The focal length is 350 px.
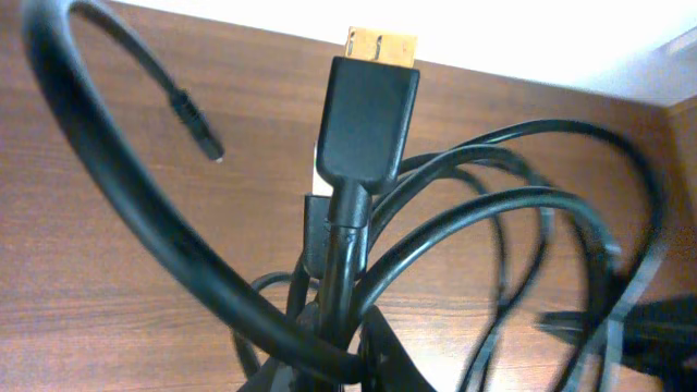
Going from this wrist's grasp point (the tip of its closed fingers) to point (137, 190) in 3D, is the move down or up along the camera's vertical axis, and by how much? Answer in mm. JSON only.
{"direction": "up", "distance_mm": 35}

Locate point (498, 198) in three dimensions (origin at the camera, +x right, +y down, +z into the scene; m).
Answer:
(0.045, 0.000, 0.107)

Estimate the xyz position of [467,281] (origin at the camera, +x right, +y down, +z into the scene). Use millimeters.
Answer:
(176, 126, 526)

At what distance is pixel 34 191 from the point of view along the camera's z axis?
0.398m

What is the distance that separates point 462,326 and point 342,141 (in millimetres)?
497

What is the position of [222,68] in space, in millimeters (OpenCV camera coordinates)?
(-180, -184, 501)

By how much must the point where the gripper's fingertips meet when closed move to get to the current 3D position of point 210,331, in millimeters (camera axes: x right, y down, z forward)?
(-162, 124, 318)

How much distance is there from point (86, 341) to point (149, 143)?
0.776ft

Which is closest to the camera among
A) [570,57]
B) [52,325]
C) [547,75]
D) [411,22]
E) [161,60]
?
[52,325]

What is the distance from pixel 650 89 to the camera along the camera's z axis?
70.6 cm

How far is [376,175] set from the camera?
81 millimetres

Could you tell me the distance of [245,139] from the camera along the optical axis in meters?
0.484

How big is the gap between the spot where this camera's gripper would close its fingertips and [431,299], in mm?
439

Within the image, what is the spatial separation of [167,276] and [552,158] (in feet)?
2.131

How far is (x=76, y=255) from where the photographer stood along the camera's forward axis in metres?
0.394

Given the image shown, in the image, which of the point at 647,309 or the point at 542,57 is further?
the point at 542,57

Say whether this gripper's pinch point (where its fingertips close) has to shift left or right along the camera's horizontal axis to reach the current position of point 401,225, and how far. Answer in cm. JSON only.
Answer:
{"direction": "right", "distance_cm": 7.6}

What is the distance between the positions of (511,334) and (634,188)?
1.372 feet

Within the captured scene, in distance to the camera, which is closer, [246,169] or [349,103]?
[349,103]

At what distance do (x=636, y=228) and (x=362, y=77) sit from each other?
79.8cm

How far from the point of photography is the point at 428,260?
517mm

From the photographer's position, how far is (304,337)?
2.62 inches

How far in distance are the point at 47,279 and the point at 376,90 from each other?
0.464 meters

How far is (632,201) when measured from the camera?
2.214 feet

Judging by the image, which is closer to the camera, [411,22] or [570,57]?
[411,22]

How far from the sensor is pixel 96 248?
0.401m

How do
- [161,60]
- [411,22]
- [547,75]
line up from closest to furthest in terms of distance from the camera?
1. [161,60]
2. [411,22]
3. [547,75]
